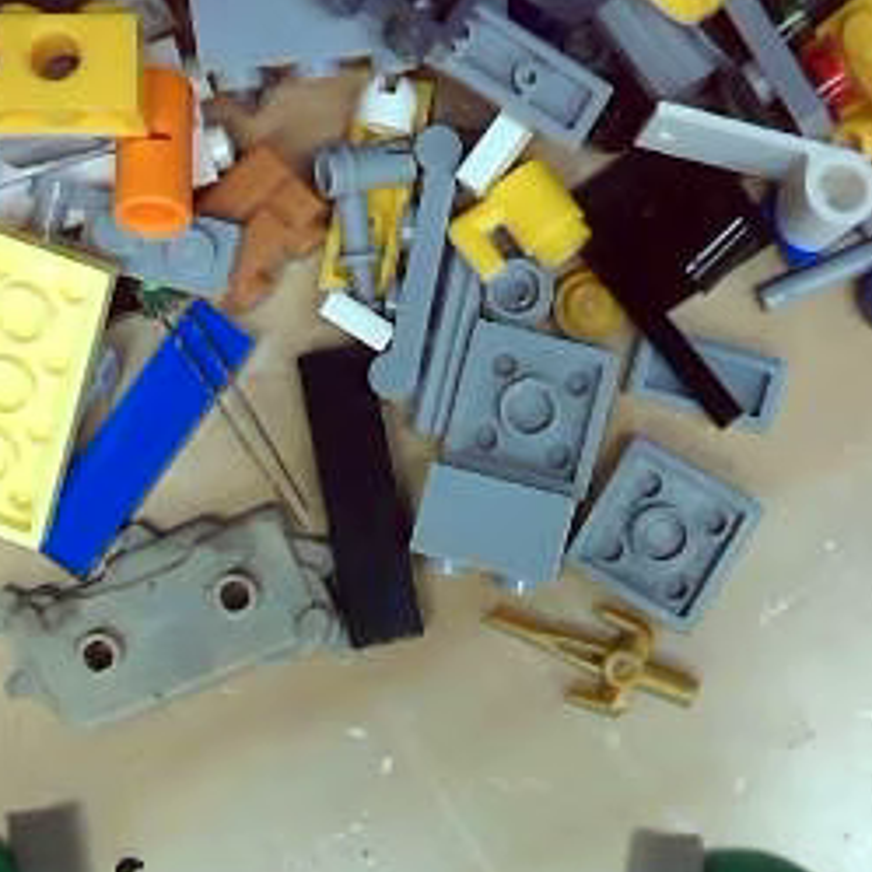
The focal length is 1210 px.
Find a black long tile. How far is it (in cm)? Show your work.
Location: (358, 488)
Opposite edges: (341, 344), (382, 643)
Apparent span = √((382 - 341)² + (643 - 344)²) = 302 px
Real span ≈ 4.5 cm
Depth = focal length · real span / apparent span = 1210 · 4.5 / 302 = 18.0 cm
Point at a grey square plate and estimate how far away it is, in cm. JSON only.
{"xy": [663, 523], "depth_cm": 18.2}
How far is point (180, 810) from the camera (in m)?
0.196
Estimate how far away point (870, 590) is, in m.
0.191
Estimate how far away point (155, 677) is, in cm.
18.6
